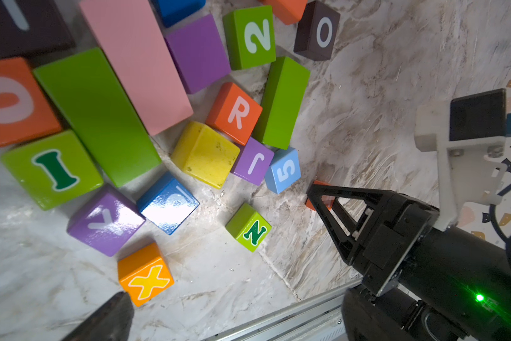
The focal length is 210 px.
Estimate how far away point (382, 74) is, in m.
0.240
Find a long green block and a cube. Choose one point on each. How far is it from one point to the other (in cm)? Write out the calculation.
Long green block: at (289, 75), depth ≈ 15.6 cm
Cube: at (204, 155), depth ≈ 12.4 cm
Gap across the image ≈ 8.3 cm
Depth gap = 15.6 − 12.4 = 3.2 cm
Total distance = √(gap across the image² + depth gap²) = √(8.3² + 3.2²) = 8.9 cm
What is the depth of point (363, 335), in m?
0.079
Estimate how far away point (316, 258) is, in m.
0.291
